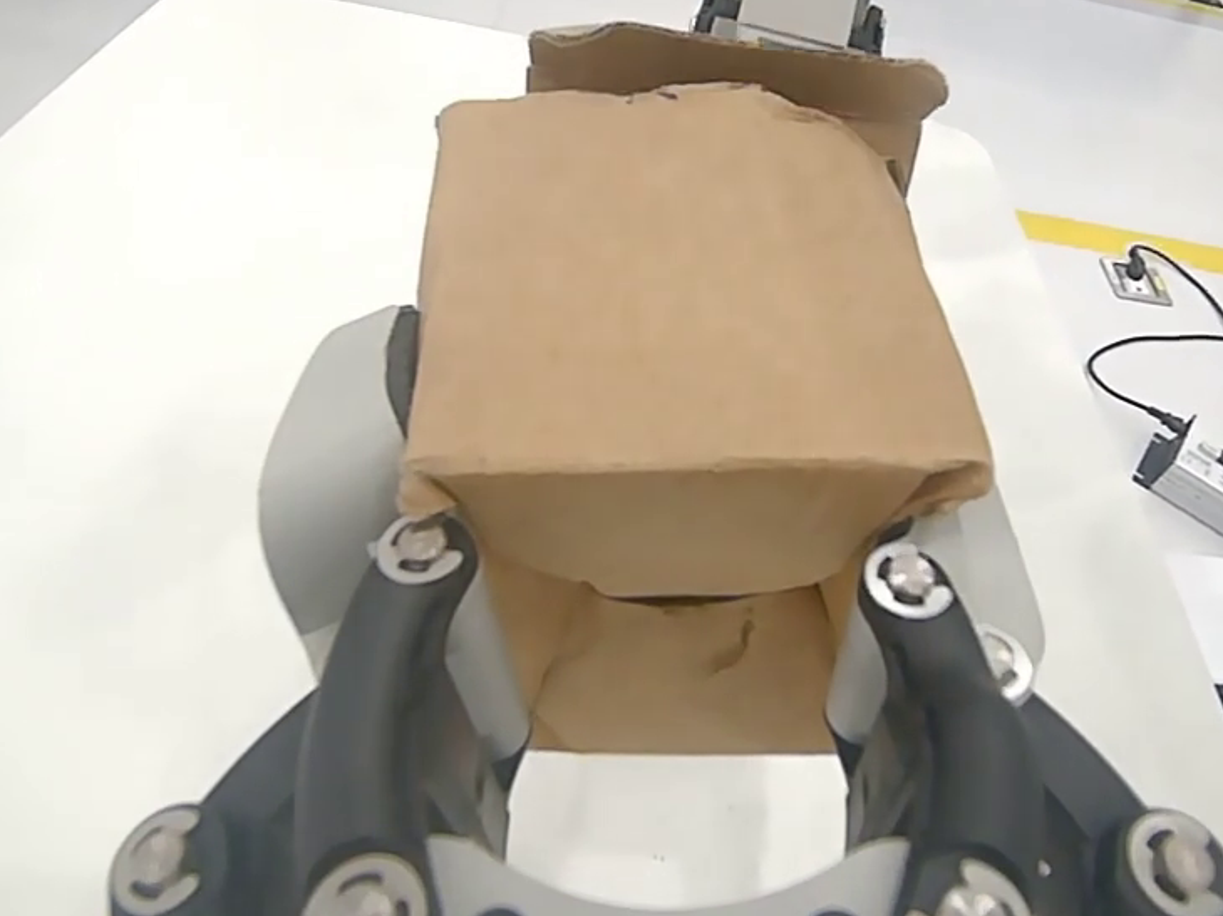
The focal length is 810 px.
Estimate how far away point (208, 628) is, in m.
0.261
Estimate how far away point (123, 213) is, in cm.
38.5
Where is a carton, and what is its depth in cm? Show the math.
Pixel: (691, 369)
Edges: (417, 371), (979, 420)
Apparent span = sqrt((979 - 417)^2 + (420 - 371)^2) = 564 px
Physical span: about 6.9 cm
Distance from the camera = focal length * physical span / apparent span = 810 * 6.9 / 564 = 9.9 cm
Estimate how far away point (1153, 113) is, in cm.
217.1
